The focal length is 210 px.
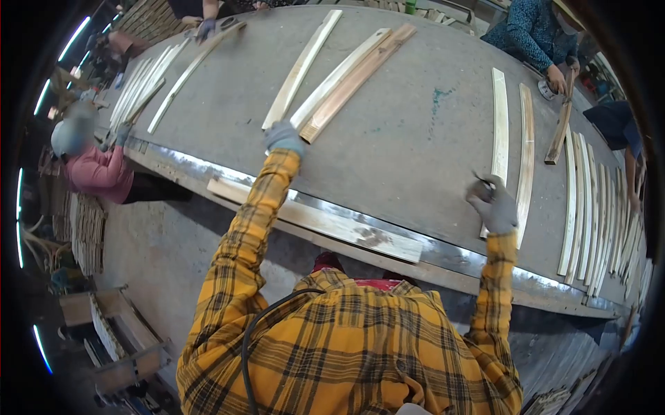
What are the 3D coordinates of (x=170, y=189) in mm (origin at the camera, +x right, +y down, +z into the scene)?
(-1463, -168, 1476)

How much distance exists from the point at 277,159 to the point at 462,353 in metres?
0.434

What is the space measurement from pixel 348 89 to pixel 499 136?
0.460 metres

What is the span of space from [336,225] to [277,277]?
3.410ft

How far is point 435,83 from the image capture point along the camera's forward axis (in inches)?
19.82

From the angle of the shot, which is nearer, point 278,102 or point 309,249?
point 278,102

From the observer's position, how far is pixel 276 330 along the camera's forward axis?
178 mm

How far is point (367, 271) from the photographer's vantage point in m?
1.280

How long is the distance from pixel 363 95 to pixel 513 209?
47.7 cm

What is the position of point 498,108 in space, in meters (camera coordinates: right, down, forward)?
(0.499, -0.307, 0.452)

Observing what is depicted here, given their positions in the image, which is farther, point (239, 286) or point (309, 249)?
point (309, 249)

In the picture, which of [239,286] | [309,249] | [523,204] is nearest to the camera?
[239,286]

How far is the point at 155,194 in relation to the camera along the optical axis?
153.1 cm

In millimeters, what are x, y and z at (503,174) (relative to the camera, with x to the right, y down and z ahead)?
(453, -92, 435)

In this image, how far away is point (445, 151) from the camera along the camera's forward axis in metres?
0.484

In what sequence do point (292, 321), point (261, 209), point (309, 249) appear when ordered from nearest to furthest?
point (292, 321), point (261, 209), point (309, 249)

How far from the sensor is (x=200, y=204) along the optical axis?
145.5 cm

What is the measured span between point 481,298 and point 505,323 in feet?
0.267

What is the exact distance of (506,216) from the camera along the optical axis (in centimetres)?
29.3

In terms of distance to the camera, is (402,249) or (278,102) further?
(278,102)

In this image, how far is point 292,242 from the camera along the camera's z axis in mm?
1316

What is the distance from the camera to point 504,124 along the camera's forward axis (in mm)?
447

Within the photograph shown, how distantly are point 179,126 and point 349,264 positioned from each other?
3.901ft
